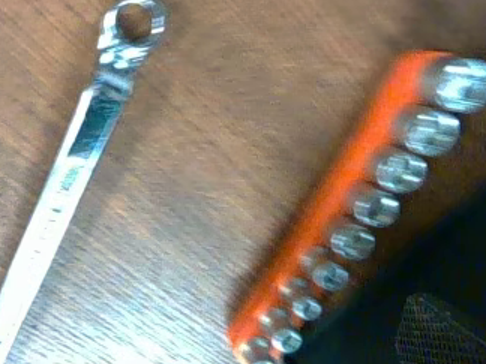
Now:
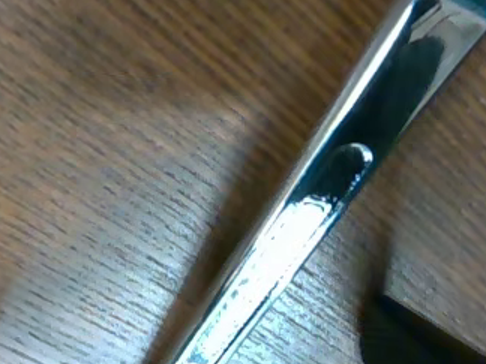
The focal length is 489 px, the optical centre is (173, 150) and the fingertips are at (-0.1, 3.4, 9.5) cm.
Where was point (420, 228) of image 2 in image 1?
[140, 218]
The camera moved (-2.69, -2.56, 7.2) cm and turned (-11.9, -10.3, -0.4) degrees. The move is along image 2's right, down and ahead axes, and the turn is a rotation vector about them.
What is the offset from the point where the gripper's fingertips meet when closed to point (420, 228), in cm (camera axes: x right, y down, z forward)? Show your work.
Match in image 1: (140, 218)
Lens distortion: small
With the camera's turn undone = (140, 218) rotated by (11.9, 10.3, 0.4) degrees = (228, 116)
Disparity in x = 228 - 420 = -192 px
Pixels from centre = 228 - 173 = 55 px
Depth = (focal length * move right - pixels from centre * move ahead) / disparity = (489 * (-2.69) - 55 * 7.2) / (-192) = (-1315.41 - 396) / (-192) = -1711.41 / (-192) = 8.9 cm
Right of the camera = (x - centre x) * depth / focal length = (420 - 173) * 8.9 / 489 = 4.5 cm
Down from the camera = (y - centre y) * depth / focal length = (228 - 150) * 8.9 / 489 = 1.4 cm
From the fingertips = (right, down, depth) - fingertips = (4.5, 1.4, 8.9) - (-0.1, 3.4, 9.5) = (4.6, -2.0, -0.6) cm
Is that point where the fingertips would close? no
